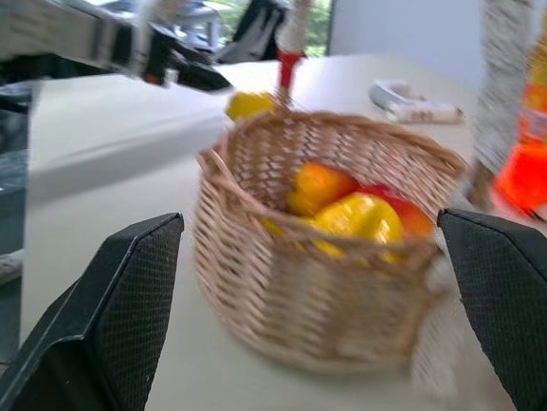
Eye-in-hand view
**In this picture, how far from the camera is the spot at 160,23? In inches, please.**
The spot at 160,23 sits about 15.2 in away.

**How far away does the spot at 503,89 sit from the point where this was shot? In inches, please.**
About 5.6 in from the camera.

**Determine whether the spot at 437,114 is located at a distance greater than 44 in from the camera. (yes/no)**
No

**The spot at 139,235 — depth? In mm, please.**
I'd estimate 76 mm.

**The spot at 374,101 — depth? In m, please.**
Its depth is about 0.647 m.

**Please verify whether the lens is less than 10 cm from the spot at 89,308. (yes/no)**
Yes

